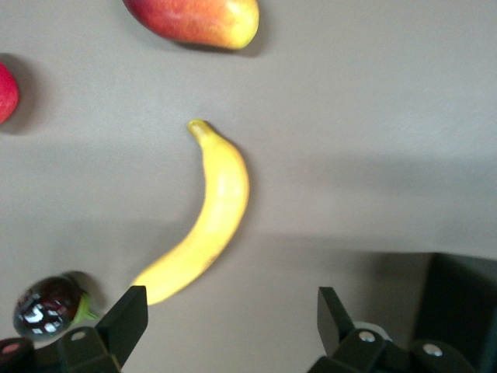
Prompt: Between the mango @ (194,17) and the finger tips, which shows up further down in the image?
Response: the finger tips

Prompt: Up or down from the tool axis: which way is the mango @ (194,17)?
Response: up

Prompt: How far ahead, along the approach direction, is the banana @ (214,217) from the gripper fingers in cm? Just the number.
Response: 10.2

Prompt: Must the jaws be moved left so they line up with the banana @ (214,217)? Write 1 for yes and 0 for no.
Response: 1

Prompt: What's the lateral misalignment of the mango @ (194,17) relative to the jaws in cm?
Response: 3.4 to the left

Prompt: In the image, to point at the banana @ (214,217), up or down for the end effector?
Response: up

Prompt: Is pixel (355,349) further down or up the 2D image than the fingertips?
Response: down

